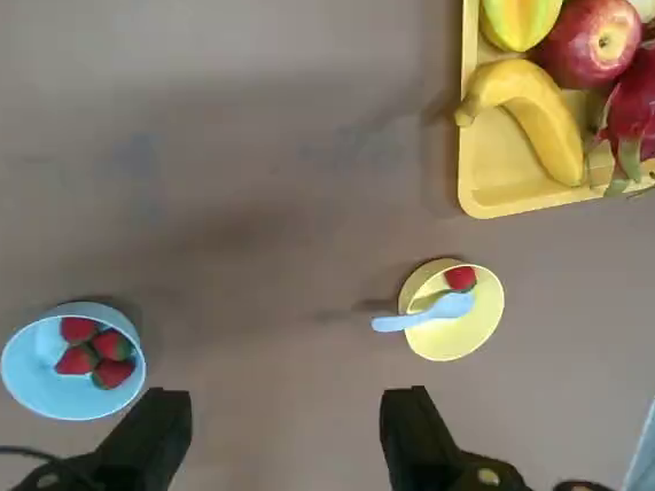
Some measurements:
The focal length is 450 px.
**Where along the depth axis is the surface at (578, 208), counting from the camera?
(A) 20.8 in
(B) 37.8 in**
(A)

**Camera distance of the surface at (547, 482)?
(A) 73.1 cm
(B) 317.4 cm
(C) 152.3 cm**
(A)

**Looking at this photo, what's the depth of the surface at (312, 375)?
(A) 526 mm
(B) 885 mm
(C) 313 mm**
(A)

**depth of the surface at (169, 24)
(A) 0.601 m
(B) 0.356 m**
(B)

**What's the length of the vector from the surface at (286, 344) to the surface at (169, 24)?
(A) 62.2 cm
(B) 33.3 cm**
(B)

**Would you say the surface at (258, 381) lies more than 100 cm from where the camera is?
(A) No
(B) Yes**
(A)

